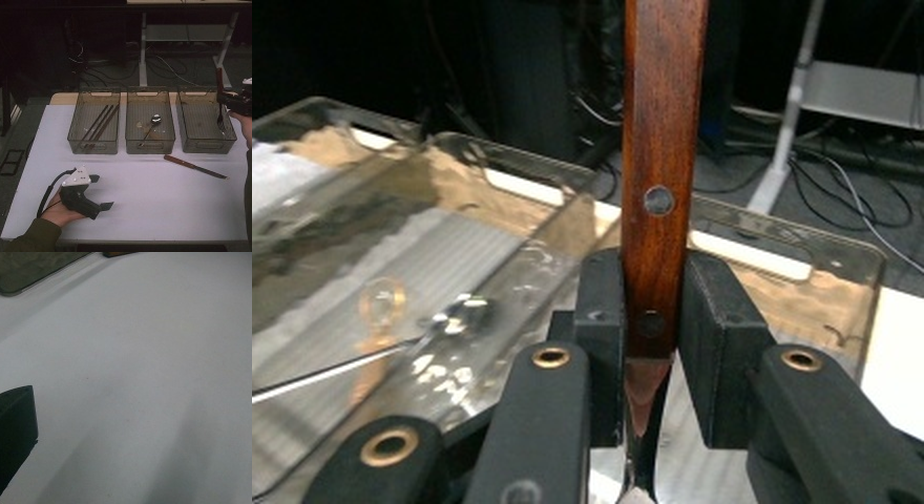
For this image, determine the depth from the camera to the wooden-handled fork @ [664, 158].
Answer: 0.3ft
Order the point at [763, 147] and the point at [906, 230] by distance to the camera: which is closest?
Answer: the point at [906, 230]
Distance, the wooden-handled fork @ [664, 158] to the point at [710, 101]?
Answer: 4.8ft
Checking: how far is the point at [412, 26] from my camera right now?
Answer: 4.3ft
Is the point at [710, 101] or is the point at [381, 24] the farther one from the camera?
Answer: the point at [710, 101]
